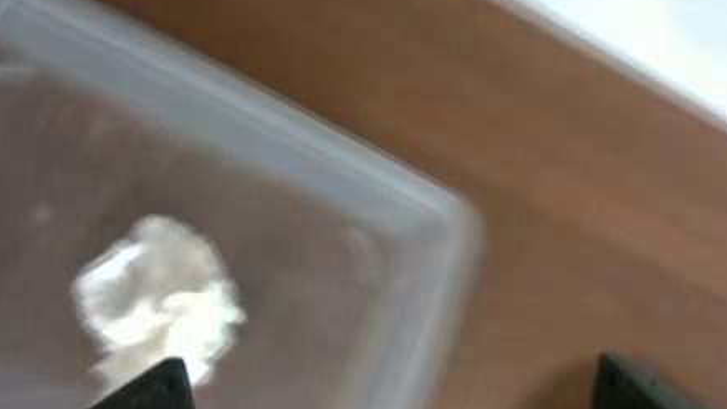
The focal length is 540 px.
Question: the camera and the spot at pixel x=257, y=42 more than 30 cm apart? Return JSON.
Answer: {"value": true}

